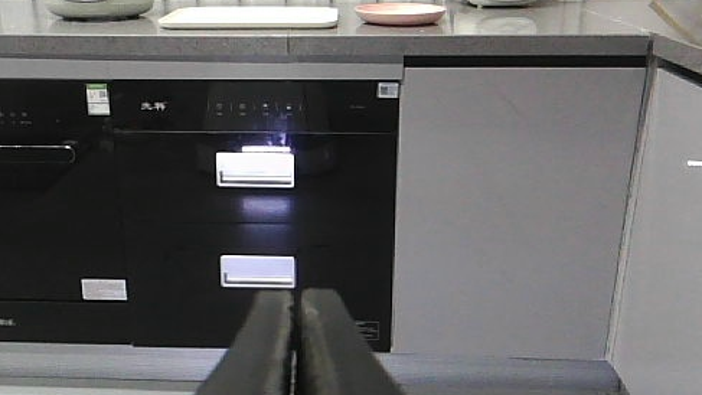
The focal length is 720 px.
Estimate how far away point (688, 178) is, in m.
1.216
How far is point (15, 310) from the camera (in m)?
1.634
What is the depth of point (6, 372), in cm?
170.1
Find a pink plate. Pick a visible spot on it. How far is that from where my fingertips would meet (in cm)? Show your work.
Where the fingertips would meet: at (297, 345), depth ≈ 12.0 cm
Pink plate: at (379, 13), depth ≈ 148.0 cm
Ahead = object depth − fingertip depth = 148.0 − 12.0 = 136.0 cm
Right of the fingertips ≈ 17.1 cm
Down from the fingertips ≈ -34.6 cm
Straight-line distance = √(ahead² + right² + down²) = √(136.0² + 17.1² + (-34.6)²) = 141.4 cm
